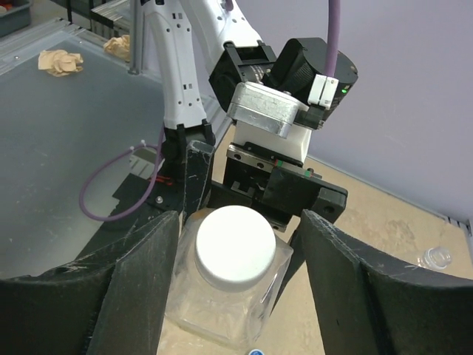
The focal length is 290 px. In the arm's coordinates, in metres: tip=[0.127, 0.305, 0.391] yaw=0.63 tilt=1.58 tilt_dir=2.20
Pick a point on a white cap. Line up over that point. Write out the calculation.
White cap: at (235, 239)
Going straight down, the gripper lands at: (239, 216)
Offset right in the picture ≈ -0.003 m
Offset up in the picture ≈ -0.014 m
Picture right, in the arm's axes = (cos(yaw), sin(yaw)) = (cos(0.63), sin(0.63)) = (0.808, 0.589)
Picture up, in the arm's axes = (-sin(yaw), cos(yaw)) = (-0.589, 0.808)
Move = offset right × picture right + offset up × picture up = -0.003 × (0.808, 0.589) + (-0.014) × (-0.589, 0.808) = (0.006, -0.013) m
Target = tip + move = (0.127, 0.305) + (0.006, -0.013) = (0.133, 0.292) m
Distance to move = √(0.006² + (-0.013)²) = 0.014 m
Lined up before moving (within 0.02 m)? 0.014 < 0.02, so yes
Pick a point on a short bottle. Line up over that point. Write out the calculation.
Short bottle: at (232, 262)
Going straight down, the gripper lands at: (239, 216)
Offset right in the picture ≈ -0.003 m
Offset up in the picture ≈ -0.025 m
Picture right, in the arm's axes = (cos(yaw), sin(yaw)) = (cos(0.63), sin(0.63)) = (0.808, 0.589)
Picture up, in the arm's axes = (-sin(yaw), cos(yaw)) = (-0.589, 0.808)
Move = offset right × picture right + offset up × picture up = -0.003 × (0.808, 0.589) + (-0.025) × (-0.589, 0.808) = (0.012, -0.022) m
Target = tip + move = (0.127, 0.305) + (0.012, -0.022) = (0.139, 0.283) m
Distance to move = √(0.012² + (-0.022)²) = 0.025 m
Lined up before moving (within 0.02 m)? 0.025 ≥ 0.02, so no
